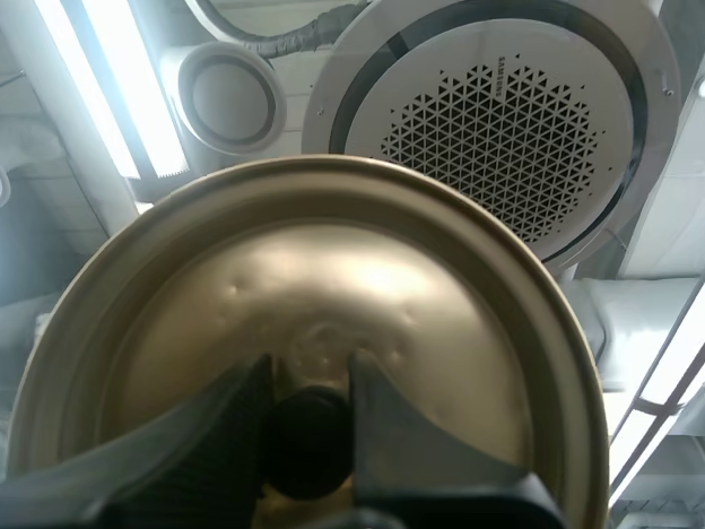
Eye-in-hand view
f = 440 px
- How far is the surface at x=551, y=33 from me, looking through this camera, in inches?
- The camera is 37.7 inches from the surface at x=551, y=33.
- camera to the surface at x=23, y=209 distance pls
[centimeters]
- Close to 250.7 centimeters.
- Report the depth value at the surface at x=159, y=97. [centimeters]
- 122.5 centimeters from the camera.
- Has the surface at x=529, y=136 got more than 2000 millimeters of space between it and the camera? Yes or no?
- No
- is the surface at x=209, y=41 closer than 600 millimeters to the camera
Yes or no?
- No
